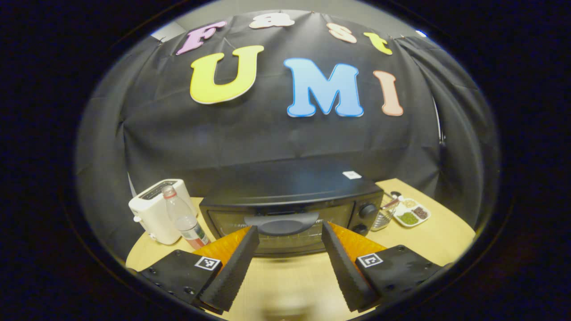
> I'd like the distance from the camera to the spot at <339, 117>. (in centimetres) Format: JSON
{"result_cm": 57.2}
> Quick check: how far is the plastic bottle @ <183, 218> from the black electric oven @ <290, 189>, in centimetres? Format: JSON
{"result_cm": 24.6}
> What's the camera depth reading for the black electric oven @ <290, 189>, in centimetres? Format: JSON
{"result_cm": 26.5}
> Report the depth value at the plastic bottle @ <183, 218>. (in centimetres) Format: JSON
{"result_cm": 22.7}
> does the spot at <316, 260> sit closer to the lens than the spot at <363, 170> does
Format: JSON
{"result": true}
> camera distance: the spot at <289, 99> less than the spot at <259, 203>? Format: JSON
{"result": false}
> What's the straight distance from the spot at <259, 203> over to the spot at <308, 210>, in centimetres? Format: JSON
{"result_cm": 8.2}
